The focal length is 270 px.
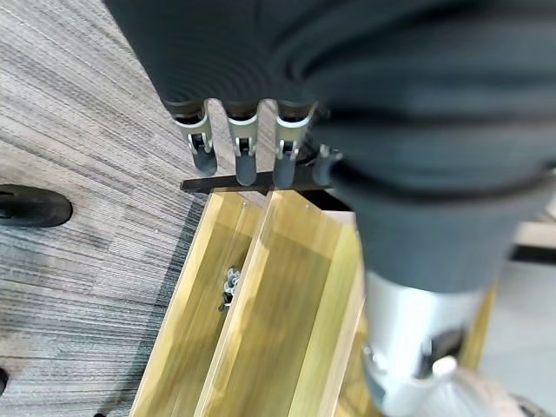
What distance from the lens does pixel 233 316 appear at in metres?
0.390

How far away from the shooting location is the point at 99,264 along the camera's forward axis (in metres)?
0.514

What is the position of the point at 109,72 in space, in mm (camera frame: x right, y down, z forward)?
(-321, -284, 496)

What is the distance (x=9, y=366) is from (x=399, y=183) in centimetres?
66.1

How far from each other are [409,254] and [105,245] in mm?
580

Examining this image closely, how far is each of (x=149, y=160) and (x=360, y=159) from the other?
58.2cm

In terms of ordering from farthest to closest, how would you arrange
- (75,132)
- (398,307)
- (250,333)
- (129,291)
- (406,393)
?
(129,291)
(75,132)
(250,333)
(406,393)
(398,307)

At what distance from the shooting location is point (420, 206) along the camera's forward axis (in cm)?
6.6

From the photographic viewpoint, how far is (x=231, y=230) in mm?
574

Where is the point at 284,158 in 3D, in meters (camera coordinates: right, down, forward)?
(0.000, -0.040, 0.160)

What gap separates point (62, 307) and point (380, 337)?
58.2 centimetres

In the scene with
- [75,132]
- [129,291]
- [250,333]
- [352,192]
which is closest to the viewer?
[352,192]

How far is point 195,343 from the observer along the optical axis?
54.3 centimetres

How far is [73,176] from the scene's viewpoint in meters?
0.478

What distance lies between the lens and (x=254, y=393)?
42.9cm

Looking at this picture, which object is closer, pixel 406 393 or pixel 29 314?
pixel 406 393

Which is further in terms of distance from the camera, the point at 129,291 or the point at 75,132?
the point at 129,291

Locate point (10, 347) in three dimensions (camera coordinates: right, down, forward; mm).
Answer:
(-454, 203, 440)

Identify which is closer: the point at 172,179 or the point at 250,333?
the point at 250,333

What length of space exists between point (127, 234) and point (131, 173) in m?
0.123

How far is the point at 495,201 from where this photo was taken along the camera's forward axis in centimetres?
6.1

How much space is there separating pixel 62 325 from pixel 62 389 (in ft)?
0.404

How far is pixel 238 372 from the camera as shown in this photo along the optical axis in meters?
0.406
